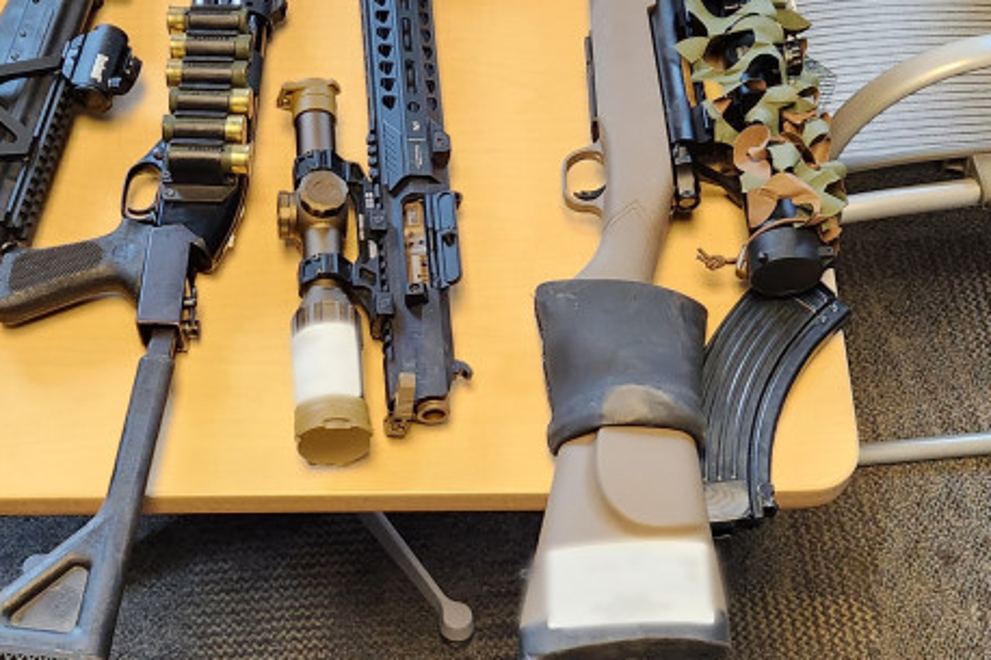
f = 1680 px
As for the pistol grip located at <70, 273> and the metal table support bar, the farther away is the metal table support bar.
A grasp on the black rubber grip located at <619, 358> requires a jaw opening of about 10.9 centimetres.
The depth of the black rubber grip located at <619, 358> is 106.3 centimetres.
